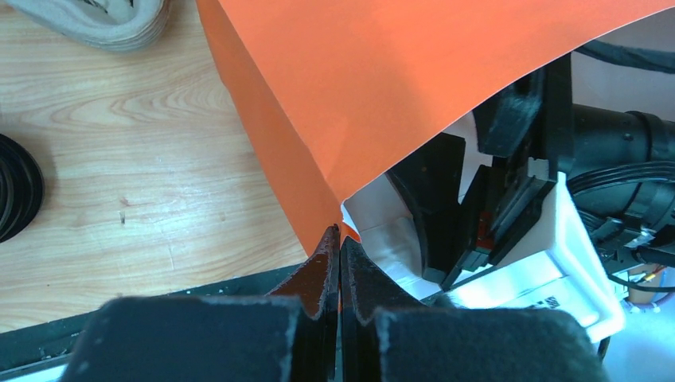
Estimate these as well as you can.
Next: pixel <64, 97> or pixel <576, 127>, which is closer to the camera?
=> pixel <576, 127>
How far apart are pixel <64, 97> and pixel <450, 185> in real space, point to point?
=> around 0.309 m
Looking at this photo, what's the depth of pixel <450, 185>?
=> around 0.215 m
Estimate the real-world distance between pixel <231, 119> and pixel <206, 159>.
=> around 0.043 m
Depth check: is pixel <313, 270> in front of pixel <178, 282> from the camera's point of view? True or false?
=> true
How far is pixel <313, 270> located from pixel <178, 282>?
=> around 0.268 m
